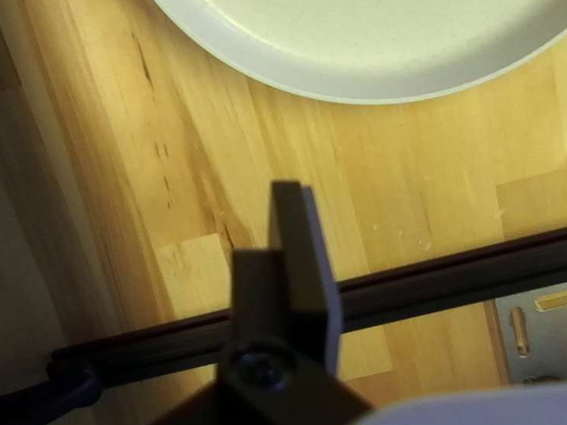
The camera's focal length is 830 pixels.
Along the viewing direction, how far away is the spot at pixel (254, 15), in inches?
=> 14.8 in
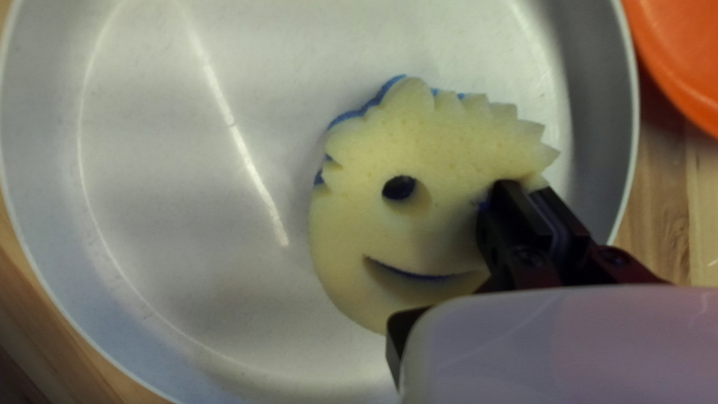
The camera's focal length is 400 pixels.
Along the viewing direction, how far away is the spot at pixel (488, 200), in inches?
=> 5.8 in
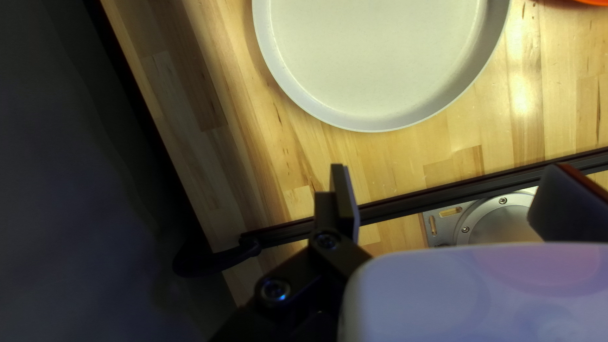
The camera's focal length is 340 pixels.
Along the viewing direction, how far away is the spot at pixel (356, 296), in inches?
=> 2.8 in
